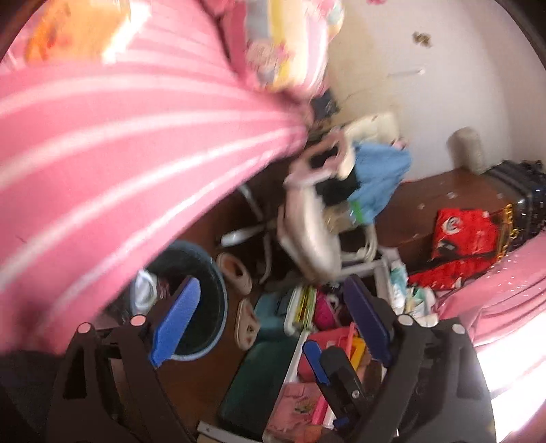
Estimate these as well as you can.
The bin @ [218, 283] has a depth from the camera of 0.519 m.
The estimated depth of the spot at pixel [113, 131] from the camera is 0.152 m.
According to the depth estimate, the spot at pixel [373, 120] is 1.004 m from the camera.
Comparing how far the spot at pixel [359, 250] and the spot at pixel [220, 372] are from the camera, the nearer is the spot at pixel [220, 372].
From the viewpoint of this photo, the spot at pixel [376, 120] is 1.004 m away.
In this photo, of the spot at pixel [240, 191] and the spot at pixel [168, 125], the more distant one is the spot at pixel [240, 191].
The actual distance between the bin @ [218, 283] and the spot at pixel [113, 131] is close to 0.445 m.
